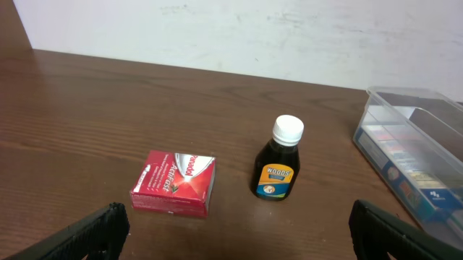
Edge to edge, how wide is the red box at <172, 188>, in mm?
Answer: Probably around 83 mm.
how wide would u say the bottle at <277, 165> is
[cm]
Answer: Best guess: 4.6 cm.
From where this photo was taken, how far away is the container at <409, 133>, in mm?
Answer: Around 318 mm.
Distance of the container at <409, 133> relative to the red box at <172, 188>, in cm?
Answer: About 31.9 cm apart.
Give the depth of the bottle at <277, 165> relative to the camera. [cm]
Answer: 26.2 cm from the camera.
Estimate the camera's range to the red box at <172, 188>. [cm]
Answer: It's about 26.1 cm away.
